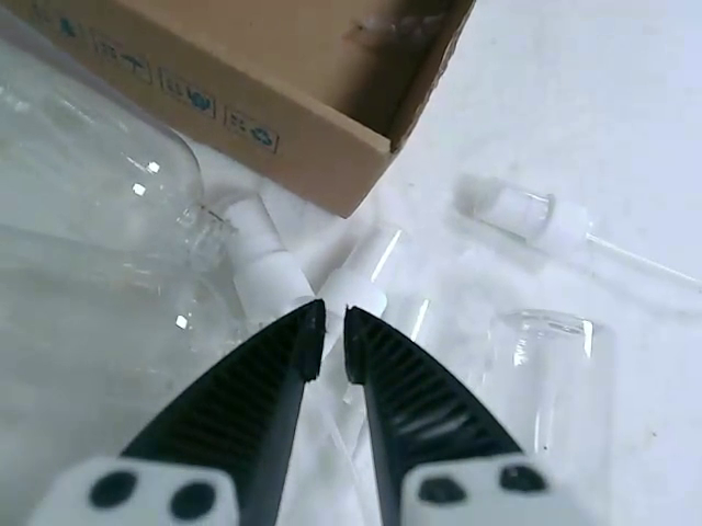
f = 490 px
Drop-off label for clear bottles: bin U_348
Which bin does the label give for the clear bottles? U_348
Measured from the camera, is the spot at <521, 328> farther than the loose spray tops at <264, 275>? Answer yes or no. yes
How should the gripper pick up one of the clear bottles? Close the fingers gently around its body, since it may be breakable and slippery.
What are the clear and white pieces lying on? A white surface
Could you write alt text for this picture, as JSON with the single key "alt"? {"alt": "Black gripper fingers over a white surface with clear bottles, white-capped parts and an open cardboard box"}
What is the true 3D distance from the loose spray tops at <264, 275> to the spot at <238, 231>? Round it. 2 cm
